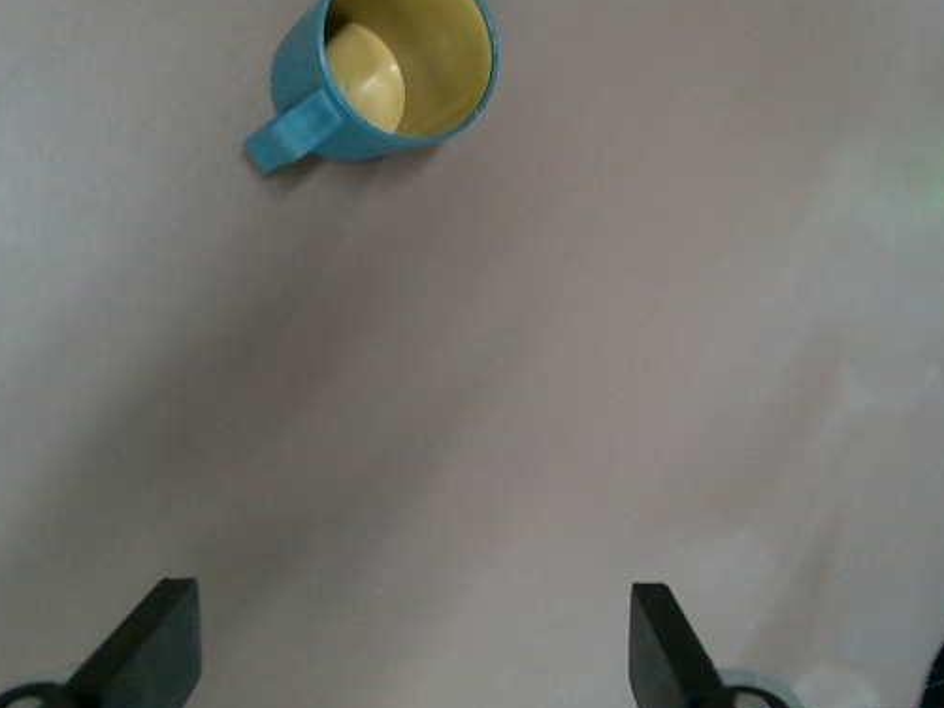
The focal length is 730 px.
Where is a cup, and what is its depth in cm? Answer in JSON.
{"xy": [385, 68], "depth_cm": 38.9}
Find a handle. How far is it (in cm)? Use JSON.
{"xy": [309, 123], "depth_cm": 29.9}
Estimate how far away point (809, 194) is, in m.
0.574
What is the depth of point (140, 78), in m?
0.340
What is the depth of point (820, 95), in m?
0.572
